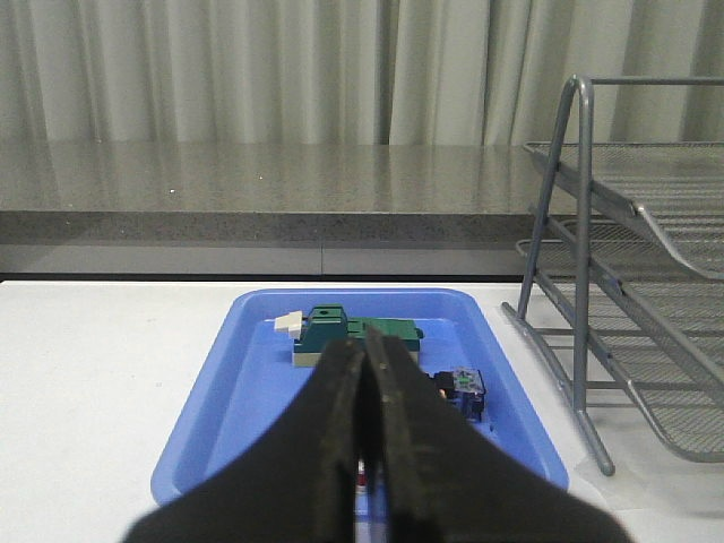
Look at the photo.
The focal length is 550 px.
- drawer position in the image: drawer not visible
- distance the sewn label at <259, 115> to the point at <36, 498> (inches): sewn label not found
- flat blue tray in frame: yes
